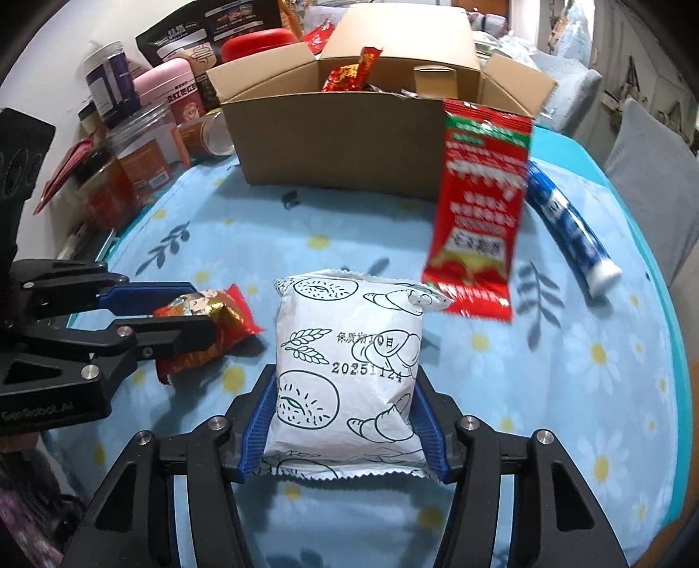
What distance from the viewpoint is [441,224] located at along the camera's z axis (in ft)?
0.47

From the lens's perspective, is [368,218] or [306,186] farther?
[306,186]

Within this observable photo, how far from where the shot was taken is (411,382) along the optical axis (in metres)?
0.09

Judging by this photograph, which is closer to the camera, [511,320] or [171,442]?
[171,442]

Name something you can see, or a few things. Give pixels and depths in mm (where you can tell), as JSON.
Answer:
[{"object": "open cardboard box", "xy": [350, 136], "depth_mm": 164}, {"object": "long red sachet", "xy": [479, 206], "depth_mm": 134}, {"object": "pink canister", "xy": [168, 92]}, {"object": "white bread bag", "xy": [350, 367], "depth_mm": 87}]

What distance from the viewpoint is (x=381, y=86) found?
29.7 cm

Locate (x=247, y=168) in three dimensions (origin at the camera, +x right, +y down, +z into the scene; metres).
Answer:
(-0.089, -0.120, 0.217)

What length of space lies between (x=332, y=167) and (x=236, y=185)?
0.11 m

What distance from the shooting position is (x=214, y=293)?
130 millimetres

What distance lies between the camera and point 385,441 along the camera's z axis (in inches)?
2.92

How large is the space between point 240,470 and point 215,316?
0.268ft

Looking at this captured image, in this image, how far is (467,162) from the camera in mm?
127

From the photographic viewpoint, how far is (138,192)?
236 mm

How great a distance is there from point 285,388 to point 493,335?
0.378 ft

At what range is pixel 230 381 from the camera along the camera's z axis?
0.13 metres

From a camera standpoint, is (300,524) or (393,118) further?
(393,118)

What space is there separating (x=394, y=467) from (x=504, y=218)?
14.1 centimetres

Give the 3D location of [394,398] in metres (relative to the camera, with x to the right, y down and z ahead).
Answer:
(0.017, 0.032, 0.082)
